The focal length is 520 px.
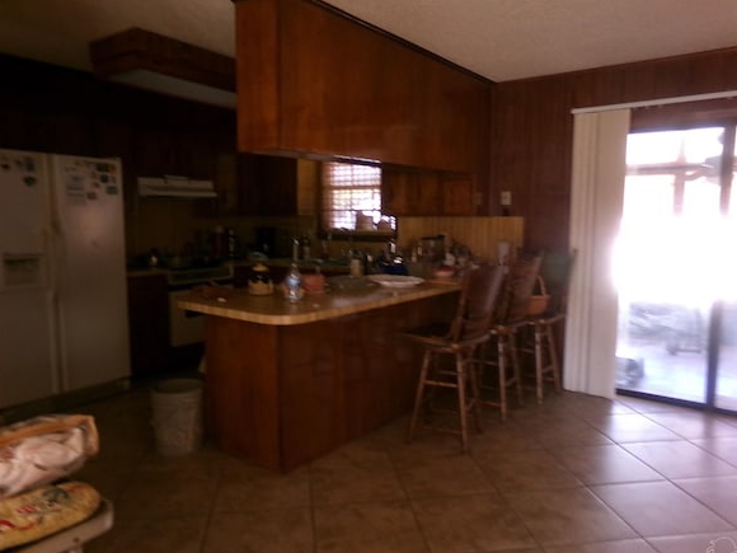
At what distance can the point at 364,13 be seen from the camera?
293 centimetres

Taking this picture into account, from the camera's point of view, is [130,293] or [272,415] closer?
[272,415]

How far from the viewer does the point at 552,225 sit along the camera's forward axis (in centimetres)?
429

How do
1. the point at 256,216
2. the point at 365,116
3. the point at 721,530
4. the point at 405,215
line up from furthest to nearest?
the point at 256,216
the point at 405,215
the point at 365,116
the point at 721,530

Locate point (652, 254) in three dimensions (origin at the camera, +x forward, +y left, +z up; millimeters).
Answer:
(4141, -2262, 172)

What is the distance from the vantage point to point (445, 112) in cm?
394

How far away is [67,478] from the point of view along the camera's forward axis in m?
1.63

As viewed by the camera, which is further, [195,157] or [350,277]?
[195,157]

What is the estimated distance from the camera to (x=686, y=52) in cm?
360

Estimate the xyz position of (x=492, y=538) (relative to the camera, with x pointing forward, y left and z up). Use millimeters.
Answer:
(2245, -534, -1128)

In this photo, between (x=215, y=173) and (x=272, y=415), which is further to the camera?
(x=215, y=173)

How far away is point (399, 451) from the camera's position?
3.07 metres

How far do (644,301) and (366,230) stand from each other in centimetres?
271

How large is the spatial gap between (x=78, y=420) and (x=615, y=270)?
3.67 m

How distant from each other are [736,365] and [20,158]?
17.3 feet

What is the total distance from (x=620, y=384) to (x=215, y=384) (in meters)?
3.24

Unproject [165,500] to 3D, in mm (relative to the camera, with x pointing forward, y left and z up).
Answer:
(2539, 984, -1087)

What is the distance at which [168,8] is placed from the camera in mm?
2859

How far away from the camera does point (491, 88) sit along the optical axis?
4.50m

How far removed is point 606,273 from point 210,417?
304 cm

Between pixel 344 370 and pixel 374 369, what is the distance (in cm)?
29

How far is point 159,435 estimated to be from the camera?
2.98 m

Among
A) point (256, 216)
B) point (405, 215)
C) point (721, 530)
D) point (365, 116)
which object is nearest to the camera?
point (721, 530)
